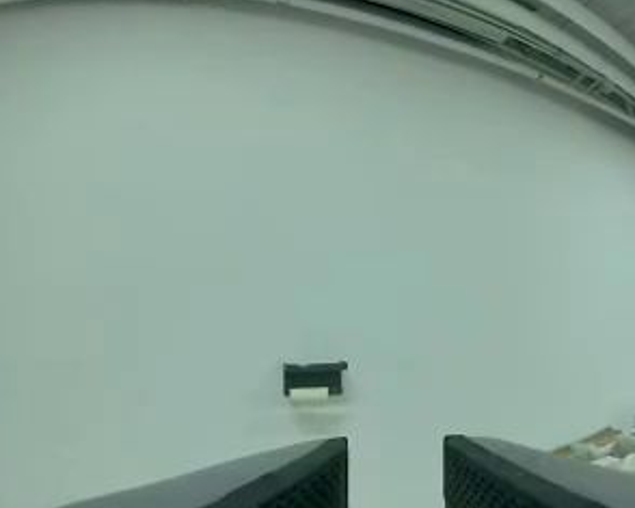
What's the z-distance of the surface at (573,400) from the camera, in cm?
105.8 cm

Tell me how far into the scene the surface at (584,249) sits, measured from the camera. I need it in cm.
127.7 cm

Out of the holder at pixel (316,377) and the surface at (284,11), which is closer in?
The holder at pixel (316,377)

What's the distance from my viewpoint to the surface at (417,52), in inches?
56.5 in

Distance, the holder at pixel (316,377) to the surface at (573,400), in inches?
45.6 in

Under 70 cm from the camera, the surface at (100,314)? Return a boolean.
False

